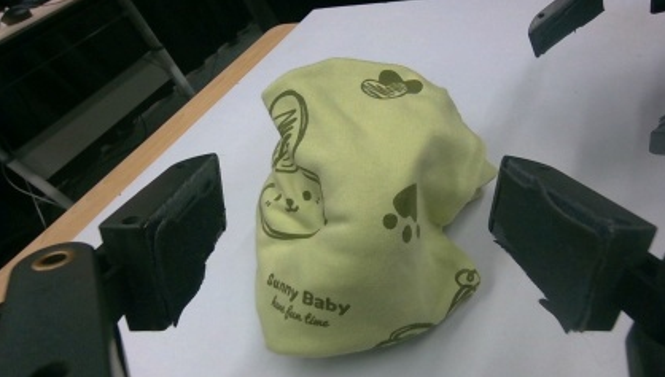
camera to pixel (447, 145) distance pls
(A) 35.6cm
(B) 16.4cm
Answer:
(B) 16.4cm
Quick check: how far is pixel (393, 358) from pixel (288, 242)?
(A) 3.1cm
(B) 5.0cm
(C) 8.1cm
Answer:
(C) 8.1cm
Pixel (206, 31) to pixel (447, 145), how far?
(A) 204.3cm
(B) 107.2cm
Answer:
(A) 204.3cm
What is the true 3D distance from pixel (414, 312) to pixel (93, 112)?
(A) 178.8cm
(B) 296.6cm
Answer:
(A) 178.8cm
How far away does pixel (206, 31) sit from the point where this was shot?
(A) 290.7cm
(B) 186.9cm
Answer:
(B) 186.9cm
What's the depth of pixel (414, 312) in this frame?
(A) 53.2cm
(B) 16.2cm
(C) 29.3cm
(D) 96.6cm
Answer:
(B) 16.2cm
